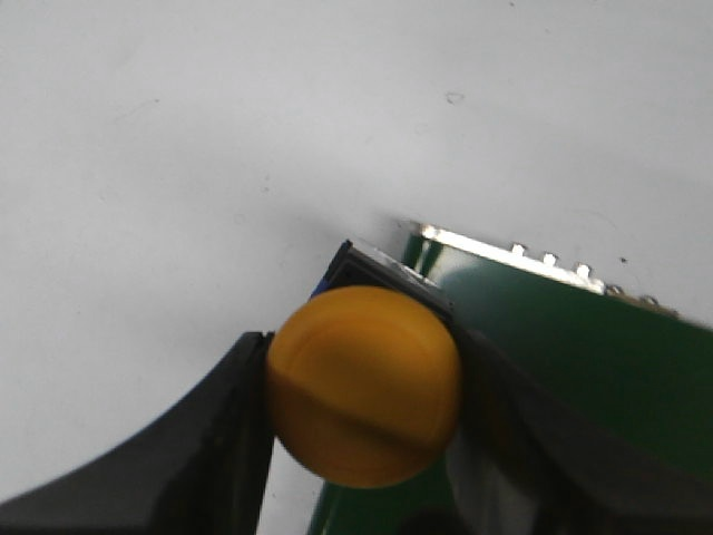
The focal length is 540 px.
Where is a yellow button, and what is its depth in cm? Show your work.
Location: (365, 368)
Edges: (363, 285), (363, 488)
Size in the image = 488 − 285 = 203 px
Real size ≈ 4.0 cm
Depth = focal length × real size ÷ size in the image = 540 × 4.0 ÷ 203 = 10.6 cm
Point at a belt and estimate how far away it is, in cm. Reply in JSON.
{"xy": [579, 357], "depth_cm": 22.1}
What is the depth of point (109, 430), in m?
0.286
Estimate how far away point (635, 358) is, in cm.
22.2
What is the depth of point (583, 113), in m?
0.287
